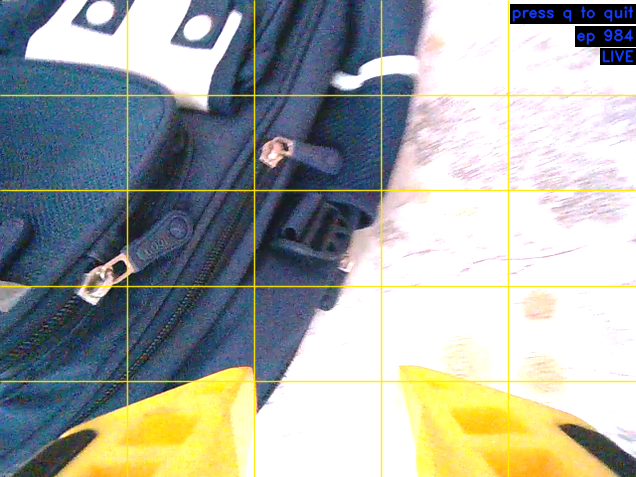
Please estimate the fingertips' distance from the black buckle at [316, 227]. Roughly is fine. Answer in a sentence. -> The distance from the fingertips to the black buckle at [316, 227] is 101 mm.
